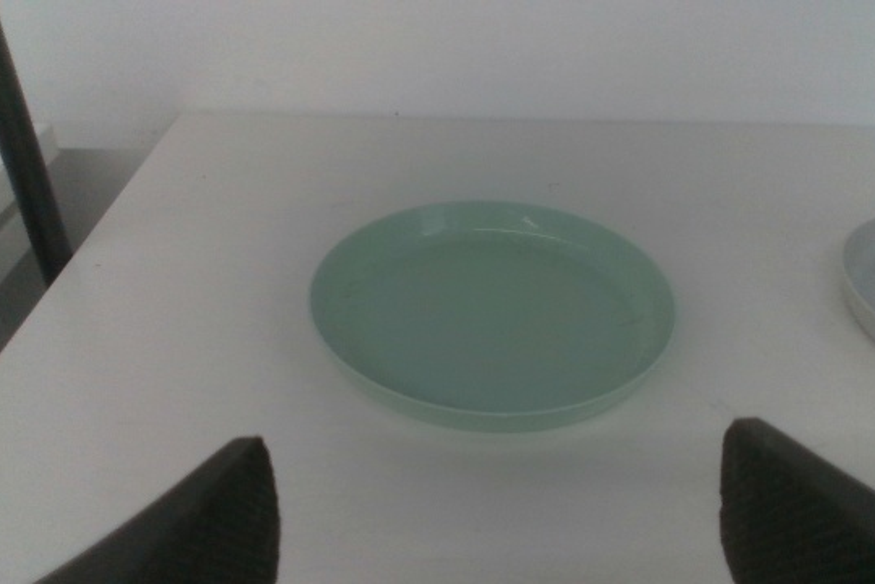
lateral/vertical alignment correction for the dark upright post seen at (12, 137)
In cm, please. Use signs: + is left and up.
Answer: [23.5, 0.8]
Tell me the gap between the fingertips and the green bowl seen at (493, 309). In cm, please.
Answer: 26.4
Advance the TCP 20 centimeters along its approach direction: would it remain short of the dark upright post seen at (12, 137)? Return a boolean.
Answer: True
